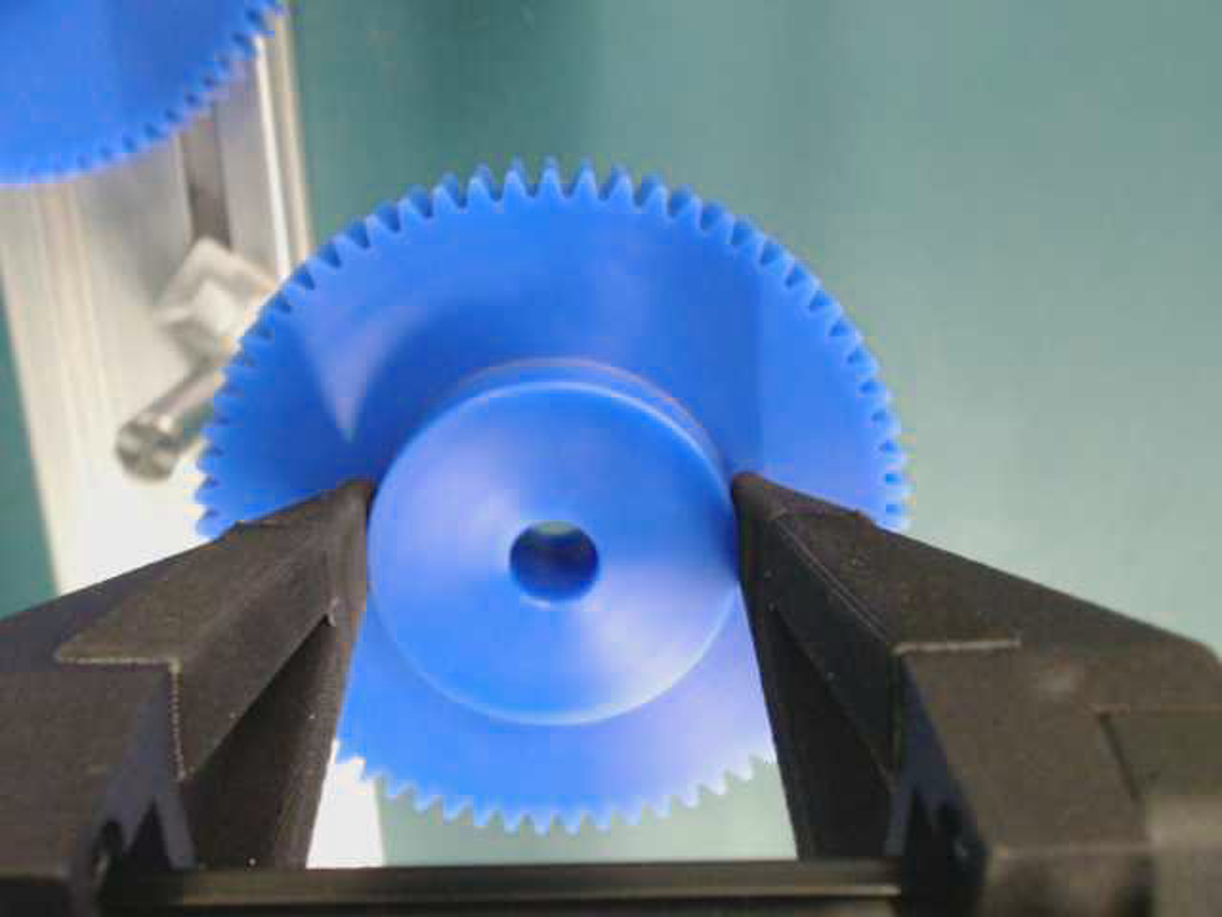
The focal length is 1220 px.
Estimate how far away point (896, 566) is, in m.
0.117
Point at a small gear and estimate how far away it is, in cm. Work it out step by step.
Position in the image: (554, 554)
Edges: (385, 206), (747, 770)
Span in the image = √((747 − 385)² + (770 − 206)²) = 670 px
Physical span ≈ 9.6 cm
Distance from the camera = focal length × physical span / span in the image = 1220 × 9.6 / 670 = 17.5 cm
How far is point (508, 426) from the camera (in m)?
0.157
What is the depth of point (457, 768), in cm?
18.1
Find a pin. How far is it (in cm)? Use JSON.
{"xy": [170, 426], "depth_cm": 27.1}
